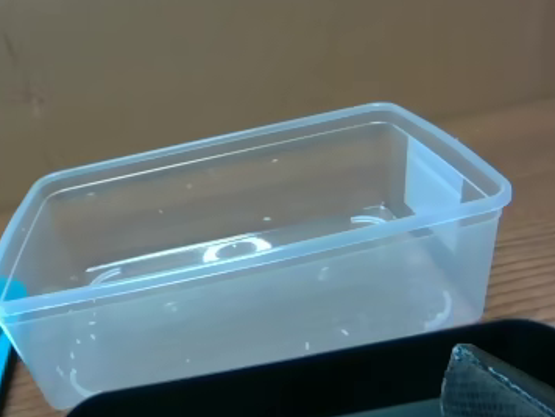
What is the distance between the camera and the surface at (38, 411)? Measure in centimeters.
Close to 32.0 cm.

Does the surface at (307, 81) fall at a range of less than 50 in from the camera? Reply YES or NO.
YES

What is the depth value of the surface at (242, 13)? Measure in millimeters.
I'd estimate 548 mm.

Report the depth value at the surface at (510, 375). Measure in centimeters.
It's 8.5 cm away.

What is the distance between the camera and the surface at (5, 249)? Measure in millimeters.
It's roughly 311 mm from the lens.

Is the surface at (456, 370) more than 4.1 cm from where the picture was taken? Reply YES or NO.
YES

